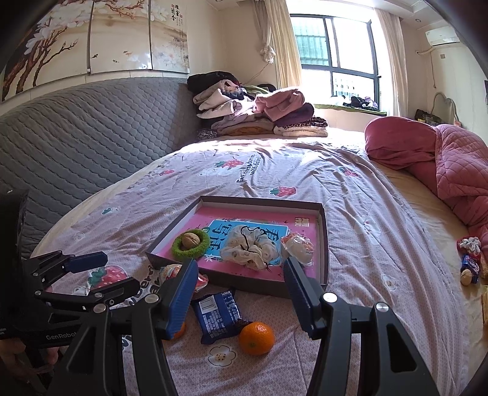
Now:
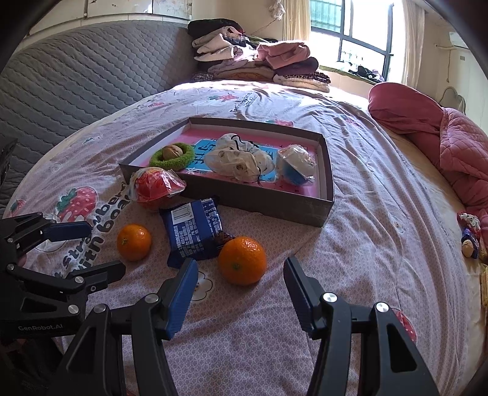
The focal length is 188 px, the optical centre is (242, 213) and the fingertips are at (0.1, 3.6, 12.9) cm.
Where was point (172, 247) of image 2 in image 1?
[203, 331]
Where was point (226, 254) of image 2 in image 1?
[244, 336]
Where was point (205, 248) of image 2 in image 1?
[228, 331]
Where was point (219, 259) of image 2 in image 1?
[239, 338]
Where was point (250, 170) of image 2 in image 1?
[259, 266]
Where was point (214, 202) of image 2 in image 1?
[232, 294]
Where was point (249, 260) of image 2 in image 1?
[261, 341]
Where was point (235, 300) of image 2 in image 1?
[253, 365]
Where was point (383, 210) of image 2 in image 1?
[376, 273]
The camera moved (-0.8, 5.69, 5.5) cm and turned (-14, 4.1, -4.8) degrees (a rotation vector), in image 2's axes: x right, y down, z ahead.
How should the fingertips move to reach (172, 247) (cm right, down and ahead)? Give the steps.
In image 1: (203, 331)
Lens distortion: too large to triangulate
Depth: about 15.4 cm
Right of the camera: about -6.1 cm
Down from the camera: about 3.0 cm
From the fingertips = (right, down, depth) - fingertips = (-6.1, 3.0, 15.4) - (0.1, 3.6, 12.9) = (-6.2, -0.6, 2.5) cm
Between the fingers? no
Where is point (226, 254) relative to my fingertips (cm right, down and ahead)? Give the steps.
In image 1: (244, 336)
Lens distortion: too large to triangulate
Depth: about 14.8 cm
Right of the camera = (x - centre x) * depth / focal length = (226 - 242) * 14.8 / 188 = -1.3 cm
Down from the camera = (y - centre y) * depth / focal length = (254 - 213) * 14.8 / 188 = 3.2 cm
From the fingertips = (right, down, depth) - fingertips = (-1.3, 3.2, 14.8) - (0.1, 3.6, 12.9) = (-1.4, -0.4, 1.9) cm
Between the fingers? no
